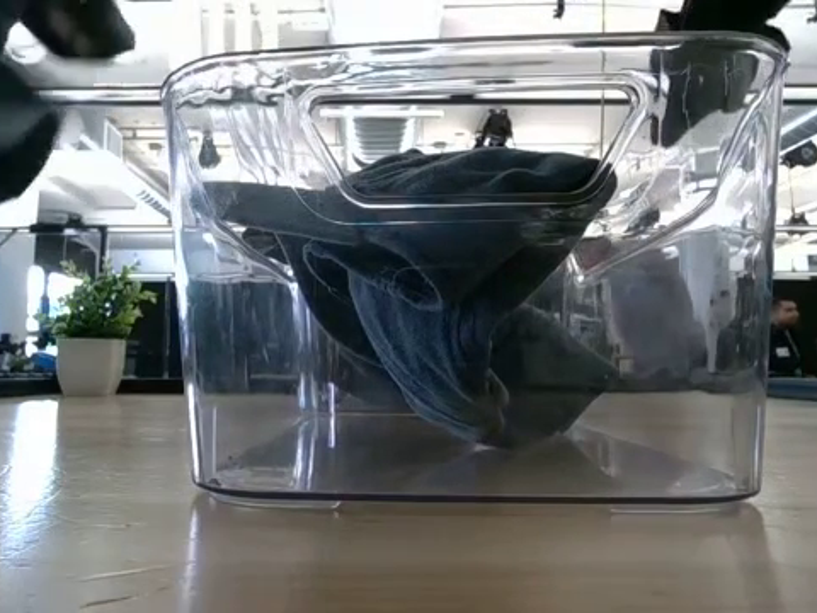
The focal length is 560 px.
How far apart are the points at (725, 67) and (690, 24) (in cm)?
6.4
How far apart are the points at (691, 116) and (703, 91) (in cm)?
1.5
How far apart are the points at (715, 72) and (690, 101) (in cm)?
2.0
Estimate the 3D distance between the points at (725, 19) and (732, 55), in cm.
6.6
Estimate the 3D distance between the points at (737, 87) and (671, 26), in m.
0.05
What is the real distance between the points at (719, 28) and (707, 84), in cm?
5.6
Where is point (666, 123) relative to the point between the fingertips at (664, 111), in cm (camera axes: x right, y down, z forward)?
1.1, -0.1, 1.9
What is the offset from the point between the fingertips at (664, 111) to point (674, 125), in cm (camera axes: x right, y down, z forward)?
1.4, 0.0, 1.8
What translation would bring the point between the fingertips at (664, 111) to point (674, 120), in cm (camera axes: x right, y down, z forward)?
1.5, -0.3, 1.8
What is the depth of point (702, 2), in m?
0.21
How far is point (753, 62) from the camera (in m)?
0.25
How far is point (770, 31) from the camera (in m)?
0.28
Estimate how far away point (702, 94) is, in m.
0.25
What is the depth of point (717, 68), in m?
0.26
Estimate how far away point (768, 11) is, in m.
0.20
